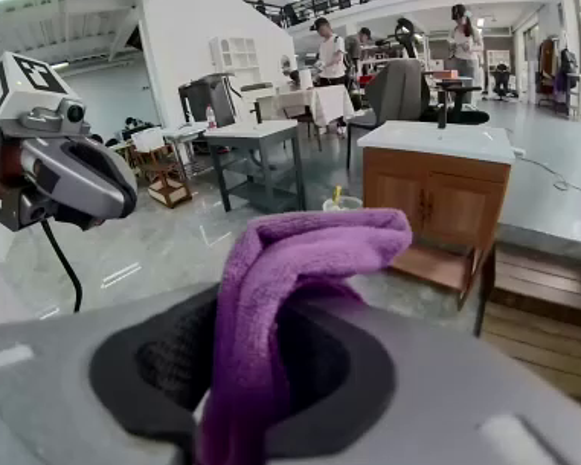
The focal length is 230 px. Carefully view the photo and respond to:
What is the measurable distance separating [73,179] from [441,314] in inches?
57.26

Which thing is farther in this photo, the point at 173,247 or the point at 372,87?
the point at 173,247

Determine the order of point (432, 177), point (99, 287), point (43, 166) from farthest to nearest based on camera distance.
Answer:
point (99, 287) → point (432, 177) → point (43, 166)

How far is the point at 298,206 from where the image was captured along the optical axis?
1920 mm

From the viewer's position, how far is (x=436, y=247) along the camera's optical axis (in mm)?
1310

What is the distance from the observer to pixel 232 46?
3.46 metres

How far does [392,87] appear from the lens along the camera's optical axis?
1.21 meters

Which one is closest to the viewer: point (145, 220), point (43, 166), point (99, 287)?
point (43, 166)

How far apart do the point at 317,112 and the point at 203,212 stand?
1.59 meters

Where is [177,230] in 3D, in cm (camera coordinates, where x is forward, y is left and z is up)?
(199.0, 102.9, -2.1)

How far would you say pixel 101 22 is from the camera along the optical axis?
6.661 feet

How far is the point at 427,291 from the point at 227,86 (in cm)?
309.3

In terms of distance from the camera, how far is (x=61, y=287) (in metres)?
1.38

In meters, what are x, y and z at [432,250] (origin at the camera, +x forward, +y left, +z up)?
(1.297, -0.813, -0.135)

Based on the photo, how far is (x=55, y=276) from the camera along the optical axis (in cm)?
146.4

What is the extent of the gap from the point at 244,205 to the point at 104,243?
147.8cm

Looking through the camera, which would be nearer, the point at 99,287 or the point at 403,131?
the point at 403,131

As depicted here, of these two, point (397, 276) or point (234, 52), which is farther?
point (234, 52)

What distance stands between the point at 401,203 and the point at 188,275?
1384mm

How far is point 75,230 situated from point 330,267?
317.6 centimetres

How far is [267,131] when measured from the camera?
4.700 ft

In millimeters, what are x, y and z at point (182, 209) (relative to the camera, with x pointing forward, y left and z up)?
(2295, 1151, 208)

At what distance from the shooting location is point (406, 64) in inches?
44.41
